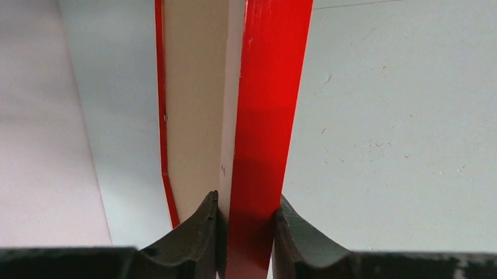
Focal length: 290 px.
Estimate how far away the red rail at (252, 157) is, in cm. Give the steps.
Physical span ≈ 1.9 cm
Edges: (233, 156), (286, 161)
Span in the image = √((286 − 233)² + (161 − 156)²) = 53 px
Distance from the camera = focal length × physical span ÷ span in the image = 290 × 1.9 ÷ 53 = 10.4 cm
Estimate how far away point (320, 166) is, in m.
0.33
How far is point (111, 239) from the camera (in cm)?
65.2
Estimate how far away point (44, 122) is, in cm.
48.4
